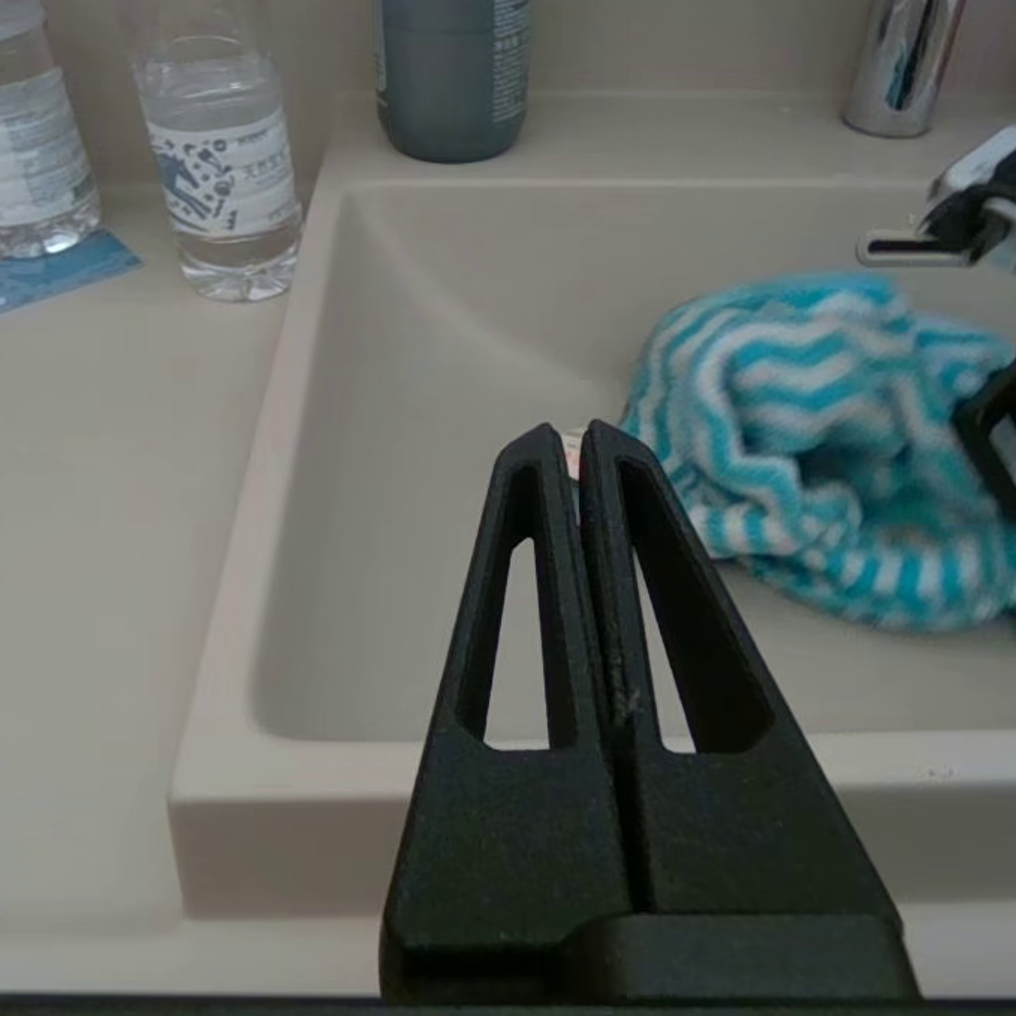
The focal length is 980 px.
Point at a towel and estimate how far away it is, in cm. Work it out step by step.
Position in the image: (813, 443)
Edges: (820, 609), (959, 324)
Size in the image = sqrt((959 - 820)^2 + (609 - 324)^2) = 317 px
Physical size: about 12.8 cm
Depth = focal length * physical size / size in the image = 980 * 12.8 / 317 = 39.6 cm
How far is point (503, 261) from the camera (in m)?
0.477
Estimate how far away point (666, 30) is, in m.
0.516
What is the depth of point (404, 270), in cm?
47.4
